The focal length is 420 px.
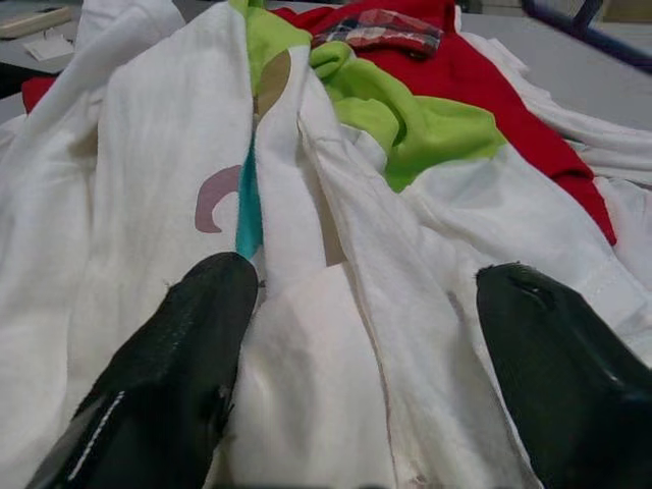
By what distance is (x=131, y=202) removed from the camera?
146 millimetres

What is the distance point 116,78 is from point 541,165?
0.634 ft

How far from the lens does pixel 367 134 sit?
14.6 cm

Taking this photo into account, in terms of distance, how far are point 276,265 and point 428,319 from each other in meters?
0.04

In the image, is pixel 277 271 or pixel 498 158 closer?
pixel 277 271

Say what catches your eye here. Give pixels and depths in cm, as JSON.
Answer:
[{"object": "white garment", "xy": [336, 337], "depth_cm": 8.9}]

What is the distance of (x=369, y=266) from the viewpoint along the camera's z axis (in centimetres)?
9.9

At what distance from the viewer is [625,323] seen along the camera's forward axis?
135 mm

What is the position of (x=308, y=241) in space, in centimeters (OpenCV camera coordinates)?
(-0.5, -0.1, 11.2)

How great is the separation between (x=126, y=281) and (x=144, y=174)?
4.2 cm

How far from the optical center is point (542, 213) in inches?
5.98

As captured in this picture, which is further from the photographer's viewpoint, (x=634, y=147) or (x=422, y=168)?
(x=634, y=147)

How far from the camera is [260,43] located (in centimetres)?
16.3

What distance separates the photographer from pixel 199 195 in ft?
0.42

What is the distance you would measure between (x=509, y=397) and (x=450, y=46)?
0.24m

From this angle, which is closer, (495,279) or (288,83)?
(495,279)

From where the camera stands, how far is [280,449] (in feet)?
0.26

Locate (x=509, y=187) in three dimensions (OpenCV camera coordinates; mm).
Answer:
(70, -23, 158)
